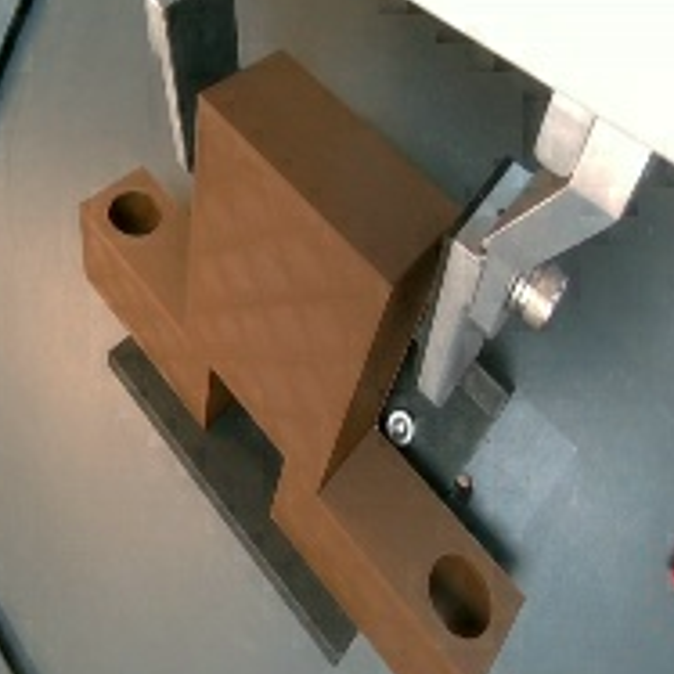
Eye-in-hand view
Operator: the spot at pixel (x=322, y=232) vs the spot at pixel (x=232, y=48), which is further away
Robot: The spot at pixel (x=232, y=48)
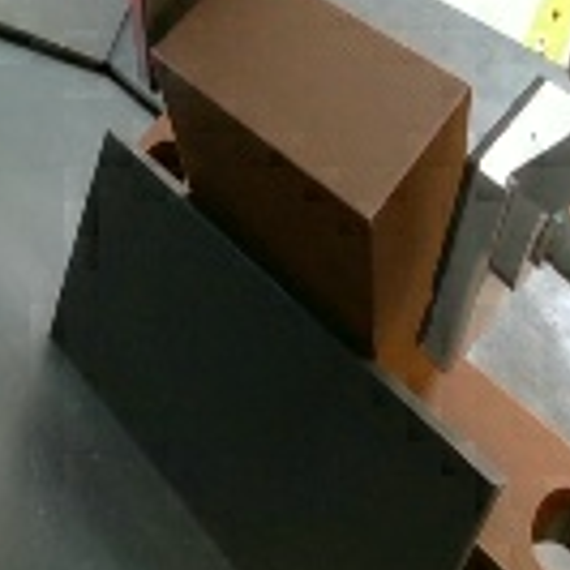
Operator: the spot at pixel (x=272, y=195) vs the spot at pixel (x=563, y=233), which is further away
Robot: The spot at pixel (x=272, y=195)
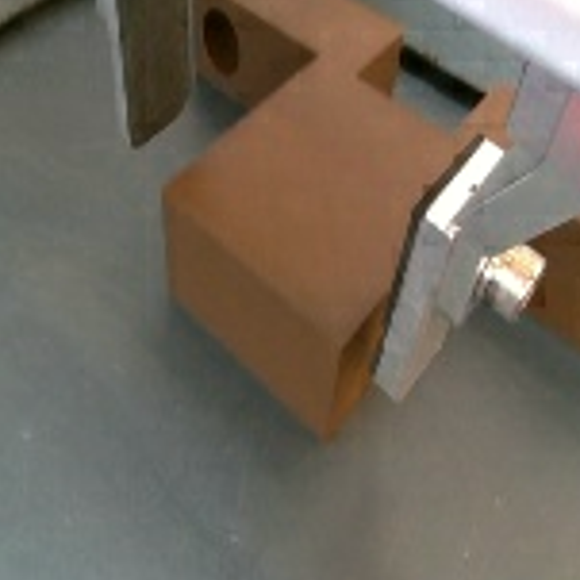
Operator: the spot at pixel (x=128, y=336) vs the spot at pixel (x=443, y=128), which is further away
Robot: The spot at pixel (x=443, y=128)
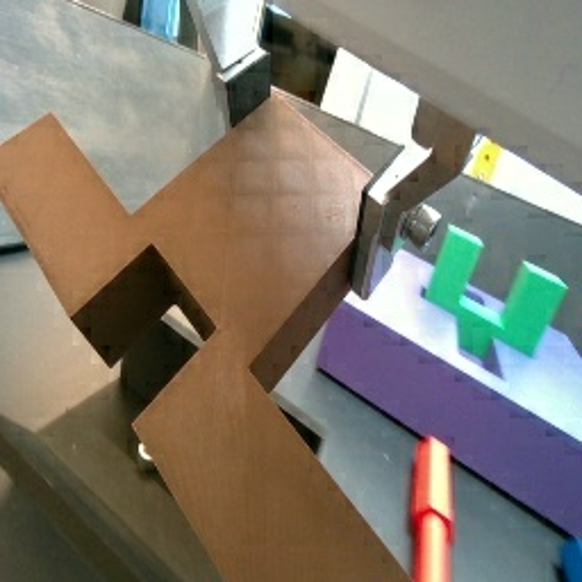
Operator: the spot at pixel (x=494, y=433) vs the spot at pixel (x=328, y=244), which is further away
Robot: The spot at pixel (x=494, y=433)
